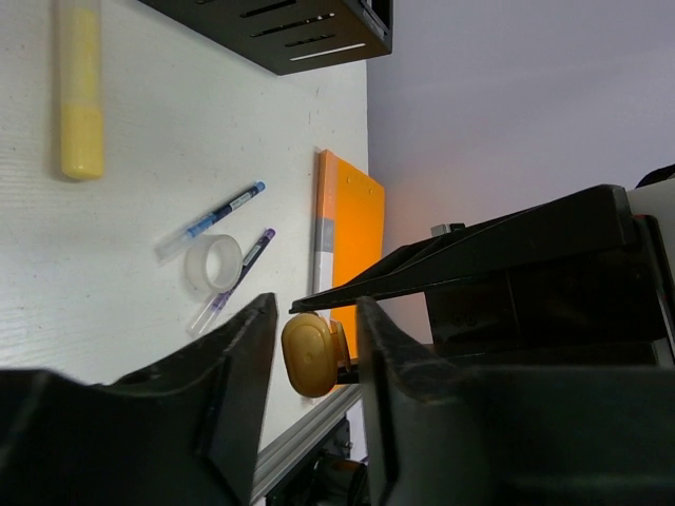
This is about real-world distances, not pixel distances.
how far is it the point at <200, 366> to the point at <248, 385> about 28 mm
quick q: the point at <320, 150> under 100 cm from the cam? yep
